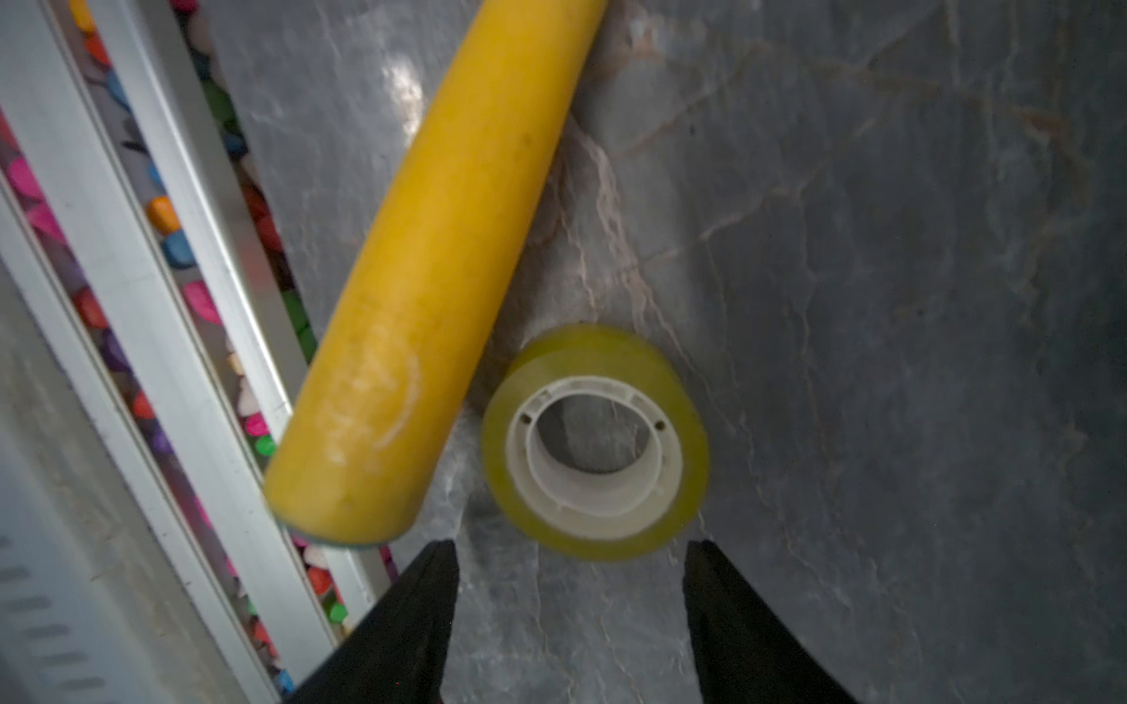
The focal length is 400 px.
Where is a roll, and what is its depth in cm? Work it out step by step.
Position in the image: (596, 517)
Edge pixels: (496, 498), (686, 394)
Size in the image = √((686 − 496)² + (498 − 394)²) = 217 px
Physical size ≈ 4.4 cm
Depth = focal length × physical size / size in the image = 400 × 4.4 / 217 = 8.1 cm
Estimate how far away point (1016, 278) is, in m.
0.083
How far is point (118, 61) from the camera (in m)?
0.082
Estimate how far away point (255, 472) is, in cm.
11.2
